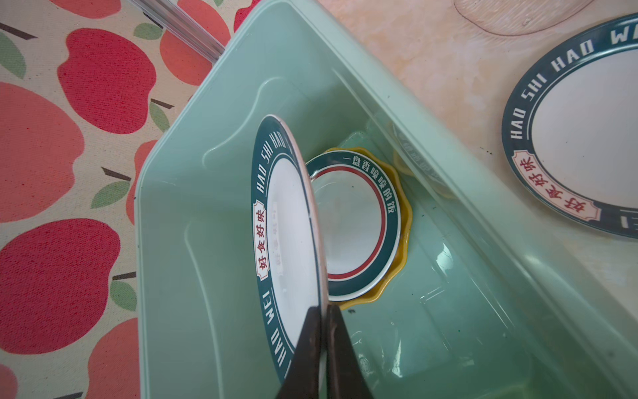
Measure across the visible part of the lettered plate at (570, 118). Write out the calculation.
True size ~ 16.1 cm
Edges: (570, 39), (570, 217)
Size in pixels = 217 - 39 = 178 px
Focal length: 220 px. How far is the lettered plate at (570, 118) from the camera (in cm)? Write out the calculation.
Distance from the camera = focal length * true size / size in pixels = 220 * 16.1 / 178 = 19.9 cm
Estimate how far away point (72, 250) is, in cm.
36.6
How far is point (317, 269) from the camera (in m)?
0.09
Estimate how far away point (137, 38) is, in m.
0.47
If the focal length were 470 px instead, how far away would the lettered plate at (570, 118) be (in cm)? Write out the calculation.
Distance from the camera = focal length * true size / size in pixels = 470 * 16.1 / 178 = 42.5 cm
